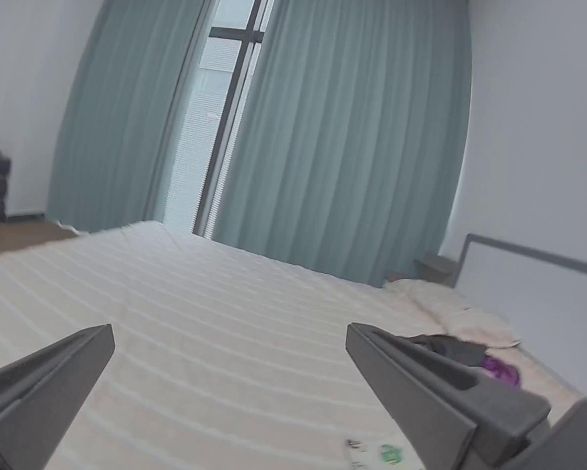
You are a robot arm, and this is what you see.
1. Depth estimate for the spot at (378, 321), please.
Along the camera's viewing axis, the spot at (378, 321) is 3.3 ft out.
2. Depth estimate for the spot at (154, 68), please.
Along the camera's viewing axis, the spot at (154, 68) is 5.1 ft out.
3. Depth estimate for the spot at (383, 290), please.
Along the camera's viewing axis, the spot at (383, 290) is 4.9 ft out.
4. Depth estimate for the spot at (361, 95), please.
Along the camera's viewing axis, the spot at (361, 95) is 5.5 ft out.
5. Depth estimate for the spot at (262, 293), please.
Along the camera's viewing axis, the spot at (262, 293) is 3.2 ft out.
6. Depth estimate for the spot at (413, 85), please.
Along the camera's viewing axis, the spot at (413, 85) is 5.6 ft out.
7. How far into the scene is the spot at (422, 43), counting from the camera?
The range from the camera to the spot at (422, 43) is 5.4 ft.
